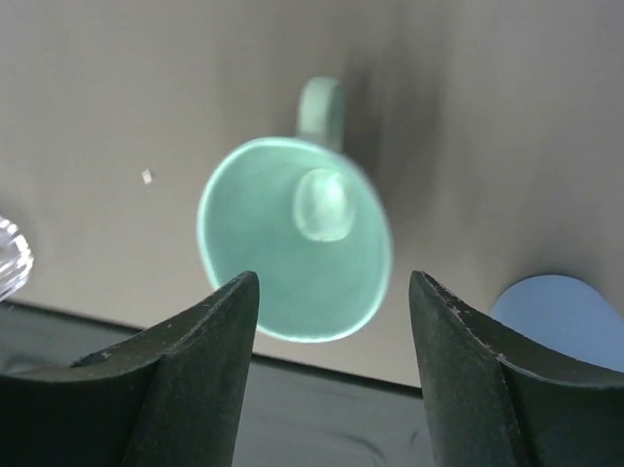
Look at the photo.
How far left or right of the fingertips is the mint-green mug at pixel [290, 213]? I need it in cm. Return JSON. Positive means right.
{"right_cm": -2.5}

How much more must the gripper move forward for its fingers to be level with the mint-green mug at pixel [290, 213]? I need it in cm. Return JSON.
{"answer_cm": 7.1}

